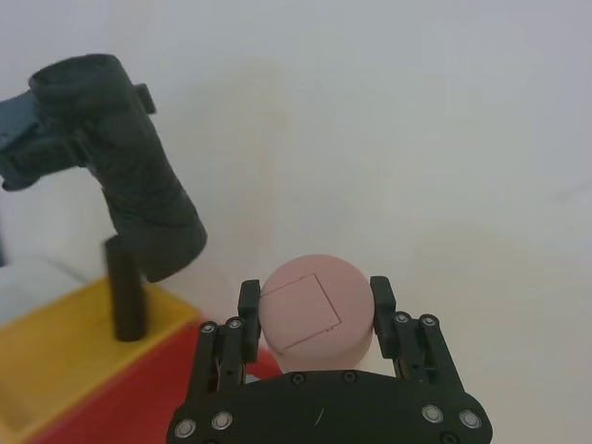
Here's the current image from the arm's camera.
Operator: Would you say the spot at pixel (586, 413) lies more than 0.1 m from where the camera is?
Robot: yes
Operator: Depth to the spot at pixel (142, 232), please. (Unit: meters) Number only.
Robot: 0.264
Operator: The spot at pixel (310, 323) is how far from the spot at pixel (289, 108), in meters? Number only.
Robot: 0.248
